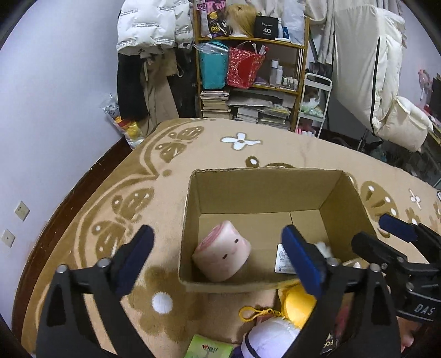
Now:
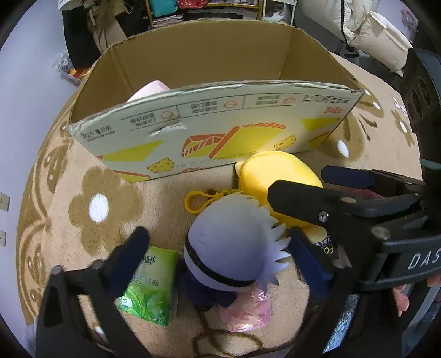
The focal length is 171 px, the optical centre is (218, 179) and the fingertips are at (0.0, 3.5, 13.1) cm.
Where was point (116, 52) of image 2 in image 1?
[196, 179]
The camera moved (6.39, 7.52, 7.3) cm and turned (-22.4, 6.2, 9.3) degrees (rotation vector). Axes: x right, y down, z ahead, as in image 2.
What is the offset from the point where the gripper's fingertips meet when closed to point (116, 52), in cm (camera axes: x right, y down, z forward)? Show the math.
Same point in image 1: (196, 179)
Lens distortion: too large to triangulate
Depth: about 13.4 cm
Right of the camera: about -12.3 cm
Down from the camera: about -15.4 cm
From the fingertips = (right, down, depth) - fingertips = (-12.3, -15.4, 13.4) - (0.0, 3.5, 13.1) = (-12.3, -18.9, 0.3) cm
Between the fingers? no
